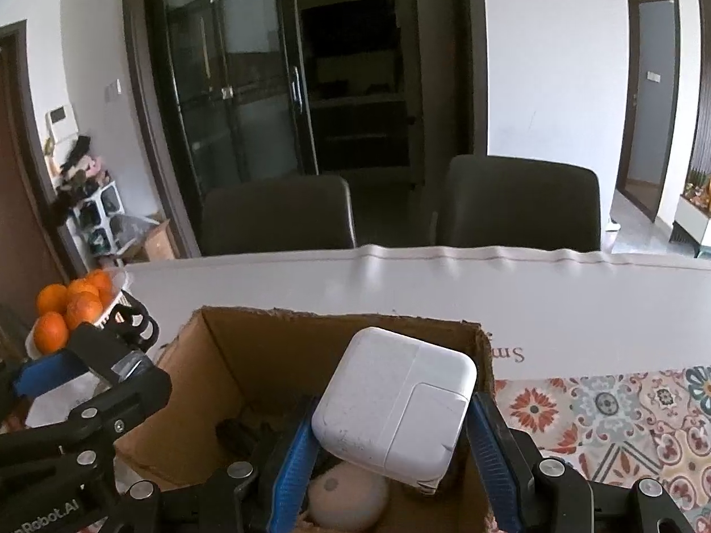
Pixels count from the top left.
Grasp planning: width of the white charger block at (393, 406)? About 41 mm.
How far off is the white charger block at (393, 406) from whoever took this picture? I'd say 100 mm.
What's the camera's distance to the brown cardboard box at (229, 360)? Looks like 294 mm.
